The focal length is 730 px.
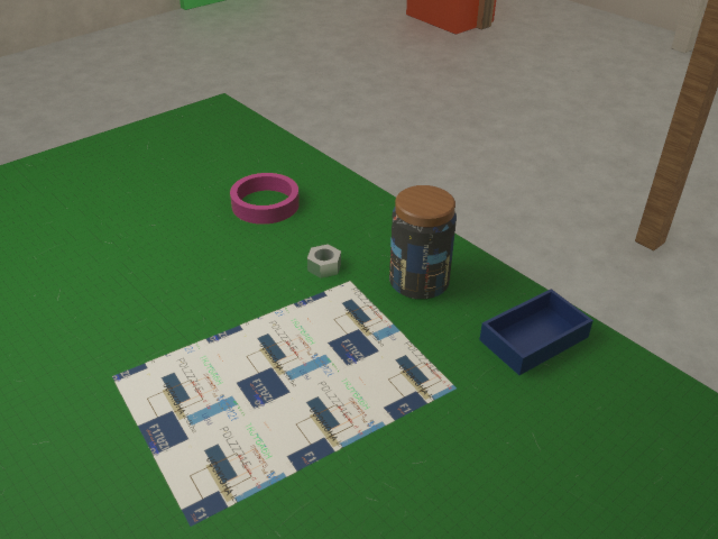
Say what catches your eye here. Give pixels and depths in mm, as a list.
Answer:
- nut (324,261): 900 mm
- tray (535,331): 829 mm

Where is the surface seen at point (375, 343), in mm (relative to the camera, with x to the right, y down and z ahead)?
(18, 83, 817)

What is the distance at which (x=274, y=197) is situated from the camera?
1.049m

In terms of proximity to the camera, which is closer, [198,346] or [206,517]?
[206,517]

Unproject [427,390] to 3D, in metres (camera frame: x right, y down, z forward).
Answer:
(0.073, 0.127, 0.763)

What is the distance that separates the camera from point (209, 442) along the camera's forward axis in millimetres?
708

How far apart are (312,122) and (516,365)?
6.960 feet

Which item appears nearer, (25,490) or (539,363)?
(25,490)

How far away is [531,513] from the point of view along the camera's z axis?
2.128 ft

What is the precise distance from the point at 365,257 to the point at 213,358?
0.247 metres

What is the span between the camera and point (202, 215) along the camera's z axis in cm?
101.1

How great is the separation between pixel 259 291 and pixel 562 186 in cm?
176.9

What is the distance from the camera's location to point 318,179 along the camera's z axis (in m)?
1.089

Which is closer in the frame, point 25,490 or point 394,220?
point 25,490

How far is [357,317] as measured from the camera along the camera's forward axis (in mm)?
850

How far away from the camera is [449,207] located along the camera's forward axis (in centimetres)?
81.4

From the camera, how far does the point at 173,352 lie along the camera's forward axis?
80.4 cm

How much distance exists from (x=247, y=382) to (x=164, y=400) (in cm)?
8.5
